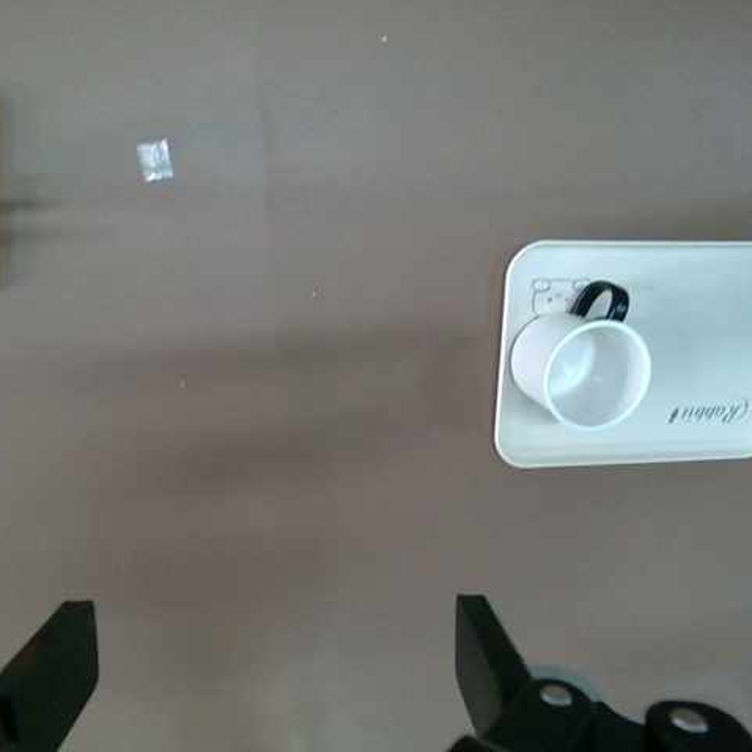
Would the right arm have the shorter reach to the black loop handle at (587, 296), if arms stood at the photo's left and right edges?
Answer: yes
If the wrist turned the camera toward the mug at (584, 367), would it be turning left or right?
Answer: right
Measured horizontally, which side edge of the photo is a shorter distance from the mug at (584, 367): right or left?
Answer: right
